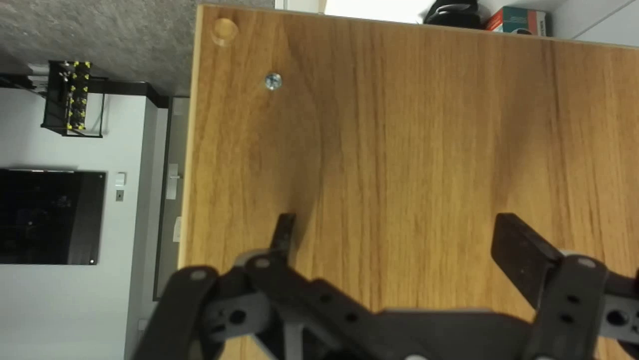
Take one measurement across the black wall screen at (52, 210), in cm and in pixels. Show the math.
True size ≈ 80.6 cm
Edges: (52, 264), (53, 169)
Size in pixels = √((53 − 52)² + (264 − 169)²) = 95 px
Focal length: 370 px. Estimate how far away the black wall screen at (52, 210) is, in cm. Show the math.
Depth = focal length × true size ÷ size in pixels = 370 × 80.6 ÷ 95 = 313.9 cm
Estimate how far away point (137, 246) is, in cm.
329.3
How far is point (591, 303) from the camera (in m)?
0.089
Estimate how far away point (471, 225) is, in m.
0.176
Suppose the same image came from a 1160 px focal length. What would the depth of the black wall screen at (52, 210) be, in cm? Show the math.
Depth = focal length × true size ÷ size in pixels = 1160 × 80.6 ÷ 95 = 984.2 cm
